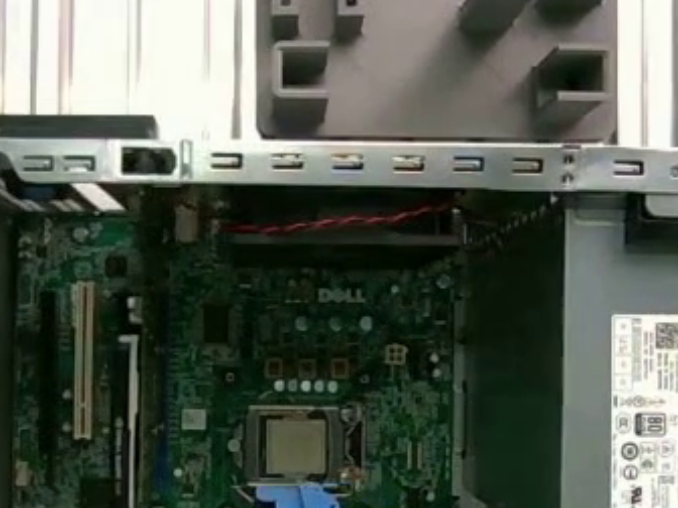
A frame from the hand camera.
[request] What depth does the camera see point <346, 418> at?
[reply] That's 43.7 cm.
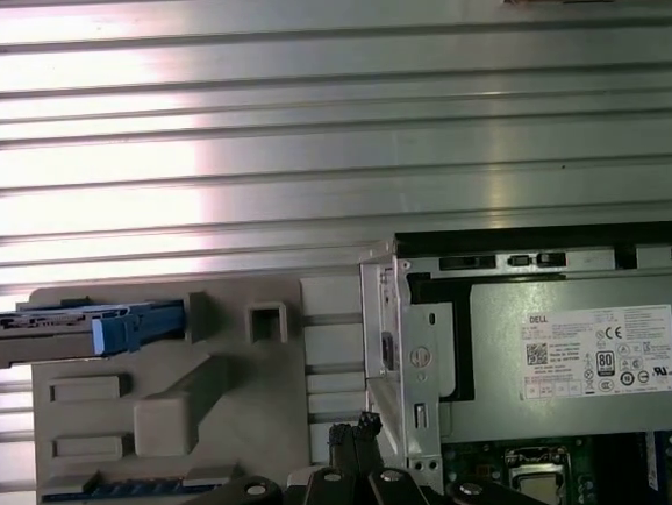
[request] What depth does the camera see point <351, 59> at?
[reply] That's 38.7 cm.
